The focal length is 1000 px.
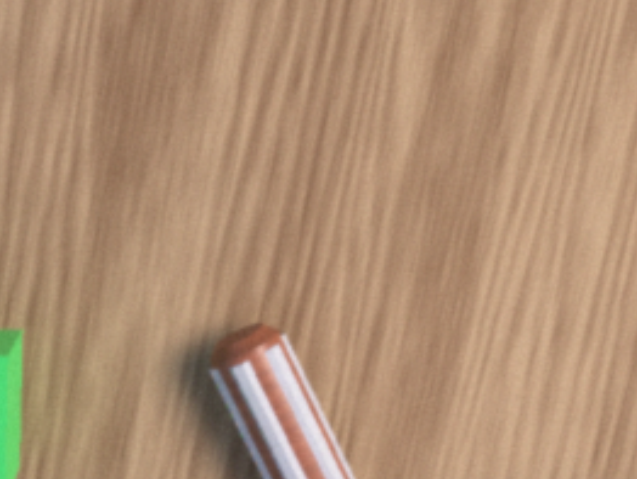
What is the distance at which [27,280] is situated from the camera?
26.3 cm

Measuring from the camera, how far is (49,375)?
26.6 cm

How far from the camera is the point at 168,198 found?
0.884 ft

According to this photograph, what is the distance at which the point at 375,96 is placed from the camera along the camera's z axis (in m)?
0.279

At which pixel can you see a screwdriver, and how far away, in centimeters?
[300, 460], 26.1 centimeters

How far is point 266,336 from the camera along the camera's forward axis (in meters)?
0.260

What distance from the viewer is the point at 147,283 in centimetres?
27.0
